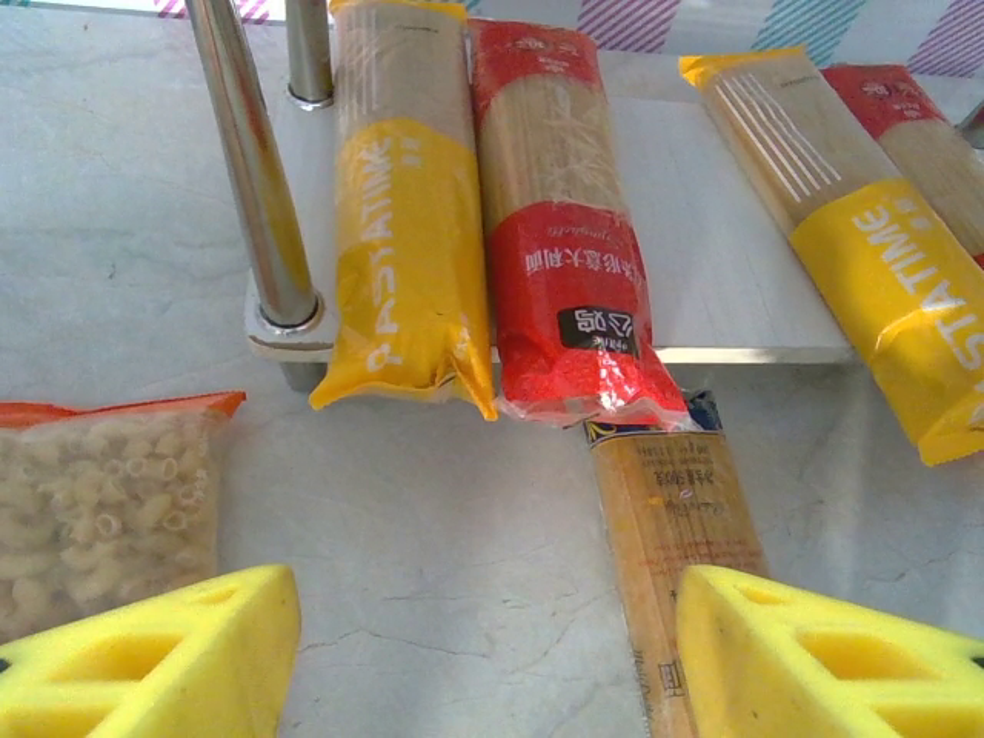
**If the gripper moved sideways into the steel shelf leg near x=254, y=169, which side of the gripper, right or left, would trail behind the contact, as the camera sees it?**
Right

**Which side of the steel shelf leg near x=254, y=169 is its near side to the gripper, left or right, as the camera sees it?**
Right

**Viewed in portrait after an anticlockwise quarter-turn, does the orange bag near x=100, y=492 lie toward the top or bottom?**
Bottom

